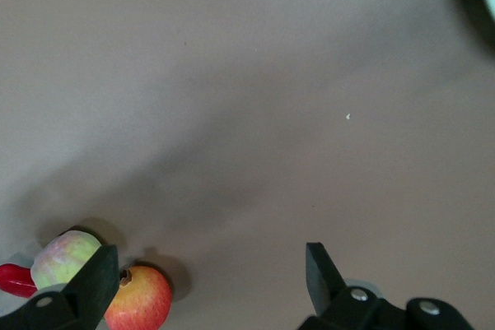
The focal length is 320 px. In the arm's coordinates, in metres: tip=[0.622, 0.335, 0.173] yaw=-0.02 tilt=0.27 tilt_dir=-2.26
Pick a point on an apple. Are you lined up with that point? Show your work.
Apple: at (56, 264)
Going straight down, the gripper lands at: (248, 140)
Gap right in the picture ≈ -0.199 m
Gap up in the picture ≈ -0.130 m
Picture right, in the arm's axes = (cos(yaw), sin(yaw)) = (cos(-0.02), sin(-0.02)) = (1.000, -0.020)
Picture up, in the arm's axes = (-sin(yaw), cos(yaw)) = (0.020, 1.000)
Move = gap right × picture right + gap up × picture up = -0.199 × (1.000, -0.020) + (-0.130) × (0.020, 1.000) = (-0.202, -0.126) m
New position = tip + move = (0.622, 0.335) + (-0.202, -0.126) = (0.420, 0.209) m
Length of the move = √((-0.202)² + (-0.126)²) = 0.238 m
Lined up (within 0.02 m)? 0.238 ≥ 0.02, so no
